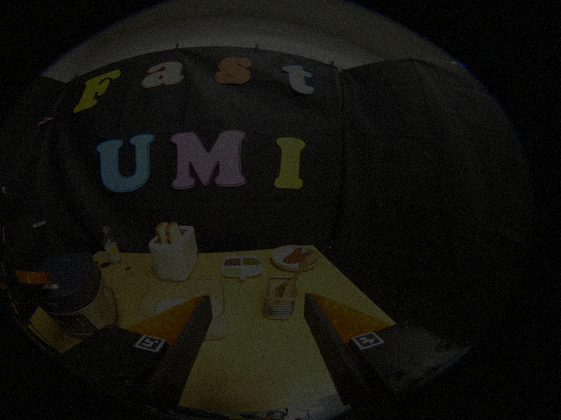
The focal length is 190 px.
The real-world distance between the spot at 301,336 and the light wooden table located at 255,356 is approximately 0.13 m.
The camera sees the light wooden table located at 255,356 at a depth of 0.29 m.
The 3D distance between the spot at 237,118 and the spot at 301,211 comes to 0.67 m.
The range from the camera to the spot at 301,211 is 1.06 m.
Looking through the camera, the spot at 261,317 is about 0.43 m away.
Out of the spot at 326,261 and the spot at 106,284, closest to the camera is the spot at 106,284.
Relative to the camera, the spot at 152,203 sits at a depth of 0.73 m.
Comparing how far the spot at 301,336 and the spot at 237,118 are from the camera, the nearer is the spot at 301,336.
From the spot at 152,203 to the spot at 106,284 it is 0.52 m.
